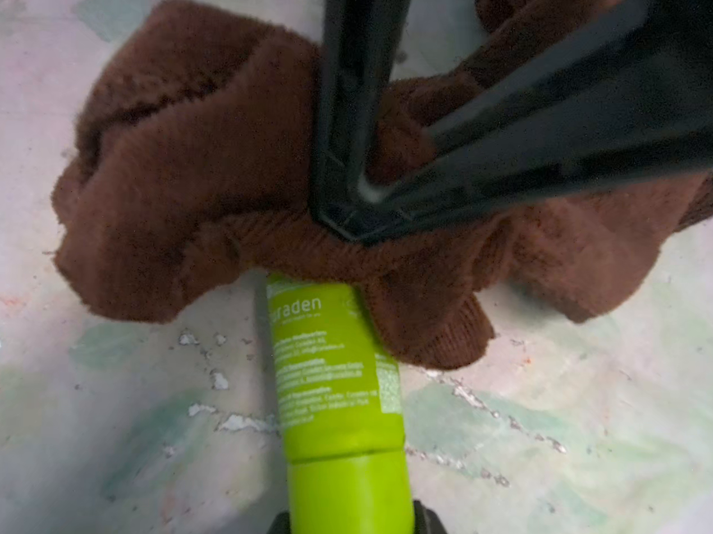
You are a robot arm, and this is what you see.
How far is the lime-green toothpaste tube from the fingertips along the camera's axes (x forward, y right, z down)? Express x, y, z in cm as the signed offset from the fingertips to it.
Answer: (-1.0, -0.4, -3.4)
